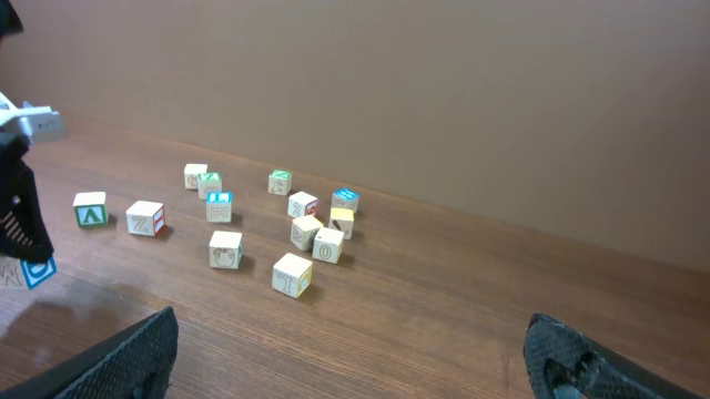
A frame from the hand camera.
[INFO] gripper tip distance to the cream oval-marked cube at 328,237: 13 in
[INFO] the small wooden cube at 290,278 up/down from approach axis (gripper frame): 6 in down
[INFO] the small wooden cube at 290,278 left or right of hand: left
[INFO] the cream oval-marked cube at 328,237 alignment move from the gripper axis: 1 in to the left, 6 in down
